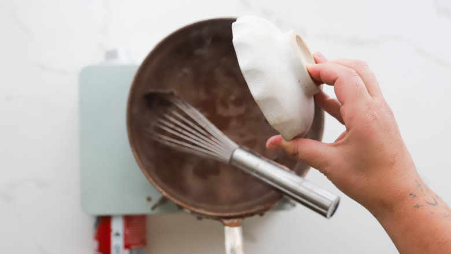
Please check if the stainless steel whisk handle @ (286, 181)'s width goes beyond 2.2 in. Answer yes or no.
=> No
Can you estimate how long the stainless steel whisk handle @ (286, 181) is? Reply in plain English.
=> around 5 in
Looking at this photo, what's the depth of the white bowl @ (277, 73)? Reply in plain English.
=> Its depth is about 18 in.
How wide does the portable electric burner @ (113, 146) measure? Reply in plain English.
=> 11 in, roughly.
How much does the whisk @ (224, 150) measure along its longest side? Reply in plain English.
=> Estimated 11 in.
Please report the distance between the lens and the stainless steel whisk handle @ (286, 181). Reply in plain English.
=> That's 21 in.
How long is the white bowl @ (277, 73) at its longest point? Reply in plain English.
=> Probably 5 in.
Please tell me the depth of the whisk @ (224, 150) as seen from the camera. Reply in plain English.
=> I'd estimate 23 in.
